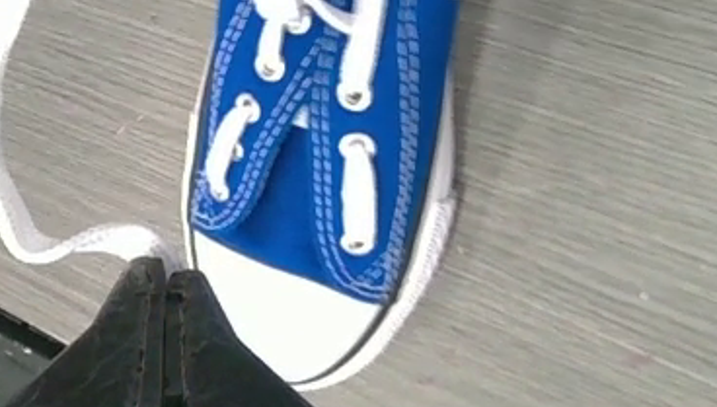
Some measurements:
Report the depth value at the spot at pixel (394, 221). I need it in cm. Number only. 25.6
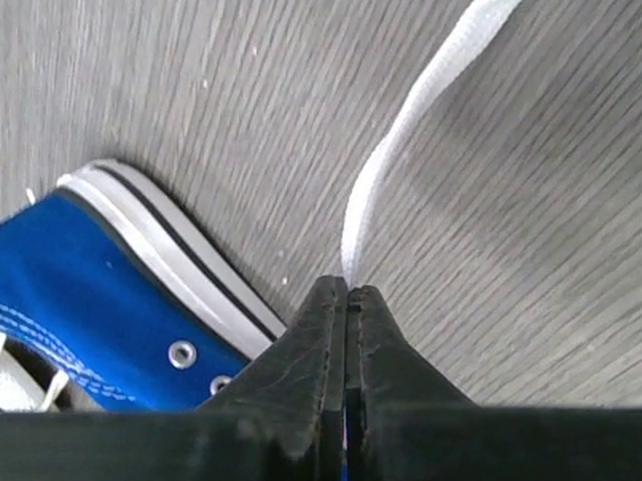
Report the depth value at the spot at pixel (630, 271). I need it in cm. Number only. 15.3
